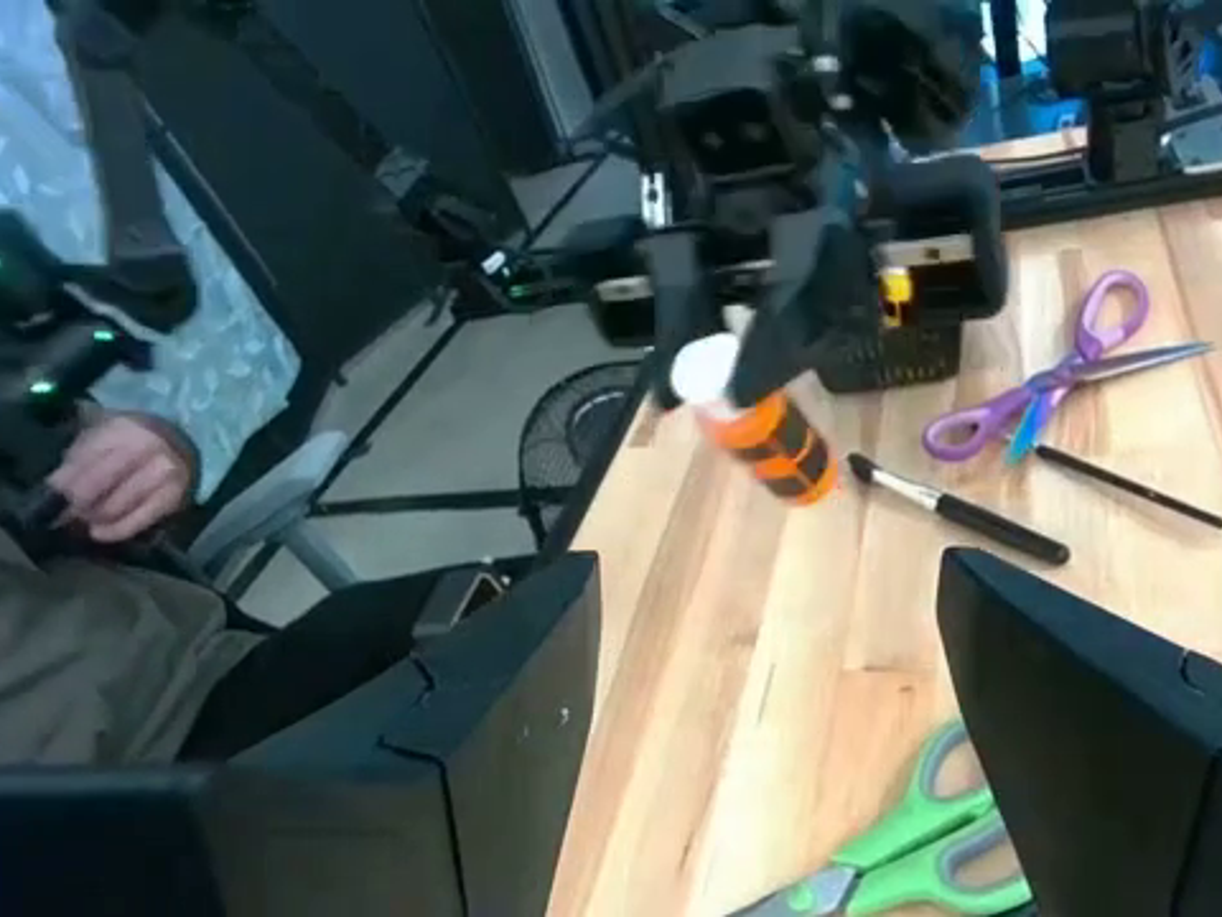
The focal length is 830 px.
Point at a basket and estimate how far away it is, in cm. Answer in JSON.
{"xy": [899, 357], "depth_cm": 52.5}
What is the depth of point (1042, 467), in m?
0.45
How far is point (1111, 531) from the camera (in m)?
0.40
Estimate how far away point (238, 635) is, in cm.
81.8
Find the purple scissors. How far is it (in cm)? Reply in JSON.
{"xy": [961, 431], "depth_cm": 49.1}
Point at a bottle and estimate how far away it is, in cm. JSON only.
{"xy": [770, 434], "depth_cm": 31.2}
